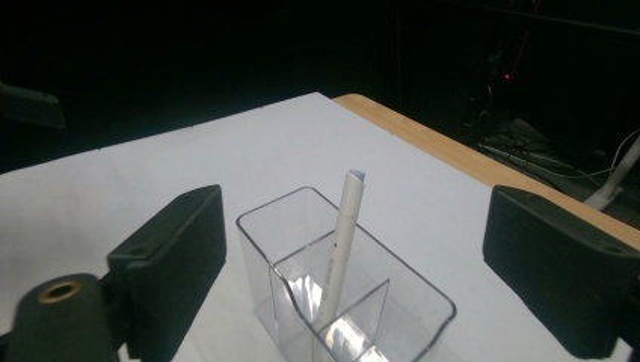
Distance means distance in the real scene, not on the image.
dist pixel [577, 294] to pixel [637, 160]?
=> 1890 millimeters
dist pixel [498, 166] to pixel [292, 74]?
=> 594 millimeters
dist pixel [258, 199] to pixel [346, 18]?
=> 816 millimeters
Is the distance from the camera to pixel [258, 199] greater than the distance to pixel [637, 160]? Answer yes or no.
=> no
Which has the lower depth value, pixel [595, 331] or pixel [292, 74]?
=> pixel [595, 331]
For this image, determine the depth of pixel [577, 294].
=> 65 millimeters
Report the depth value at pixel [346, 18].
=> 999 millimeters
